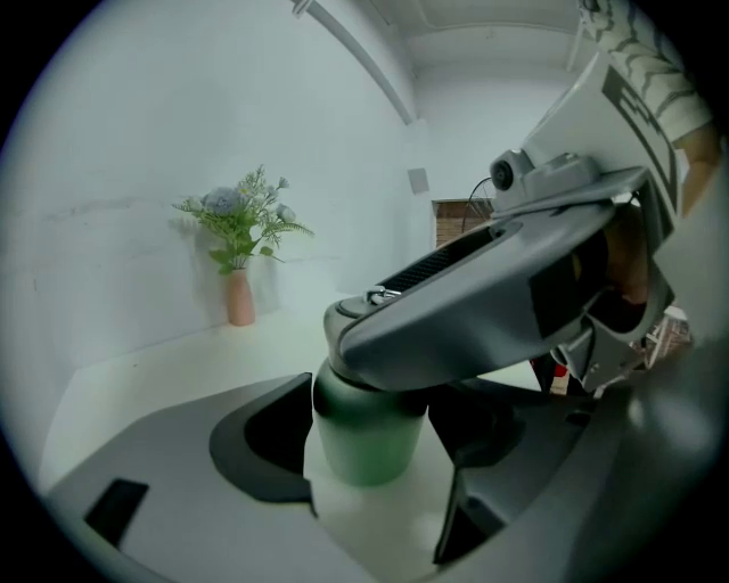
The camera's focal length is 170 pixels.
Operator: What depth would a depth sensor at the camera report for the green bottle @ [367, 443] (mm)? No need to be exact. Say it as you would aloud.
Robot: eighty-five millimetres
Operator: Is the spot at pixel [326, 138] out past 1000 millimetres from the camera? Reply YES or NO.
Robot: NO
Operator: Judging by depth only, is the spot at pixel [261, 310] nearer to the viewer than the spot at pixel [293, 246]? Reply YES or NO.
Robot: YES
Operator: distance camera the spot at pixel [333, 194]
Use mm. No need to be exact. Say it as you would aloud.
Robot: five hundred ninety millimetres
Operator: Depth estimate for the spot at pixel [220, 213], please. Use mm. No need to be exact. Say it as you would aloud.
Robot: two hundred twenty-five millimetres
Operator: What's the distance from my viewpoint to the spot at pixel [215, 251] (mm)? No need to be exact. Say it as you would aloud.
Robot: two hundred fifty-two millimetres
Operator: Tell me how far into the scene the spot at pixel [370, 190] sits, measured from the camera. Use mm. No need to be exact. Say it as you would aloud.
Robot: seven hundred ninety-eight millimetres
